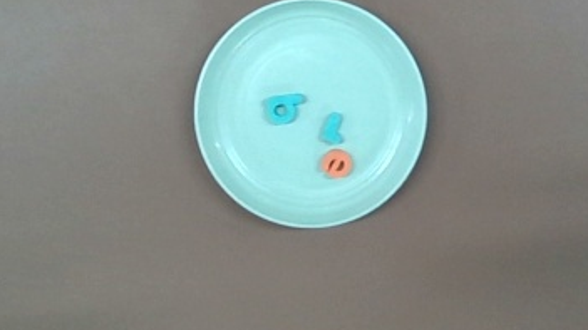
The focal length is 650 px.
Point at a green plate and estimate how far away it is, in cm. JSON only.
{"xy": [310, 111], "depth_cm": 57.7}
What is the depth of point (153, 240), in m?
0.594
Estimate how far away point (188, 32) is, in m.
0.575
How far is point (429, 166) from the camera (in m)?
0.583
